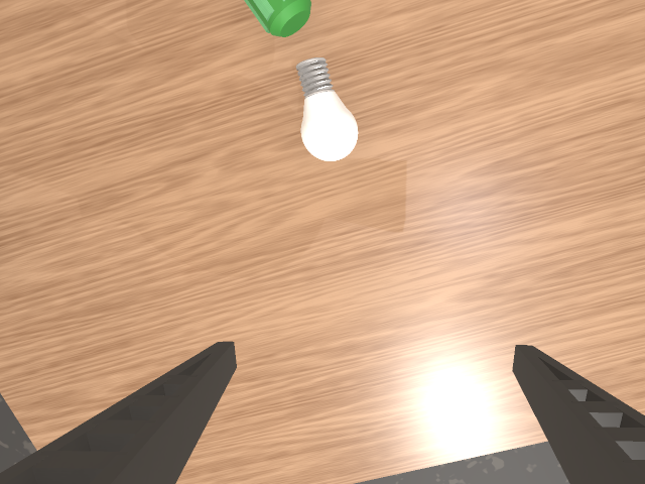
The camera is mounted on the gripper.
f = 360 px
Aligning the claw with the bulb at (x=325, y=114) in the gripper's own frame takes 1 inch left and 3 inches up.
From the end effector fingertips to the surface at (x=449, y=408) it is 6 inches.
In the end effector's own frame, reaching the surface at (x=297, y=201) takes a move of 2 inches left, 1 inch up and 4 inches forward.
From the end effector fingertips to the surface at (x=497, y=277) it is 5 inches.
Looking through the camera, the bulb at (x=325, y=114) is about 6 inches away.
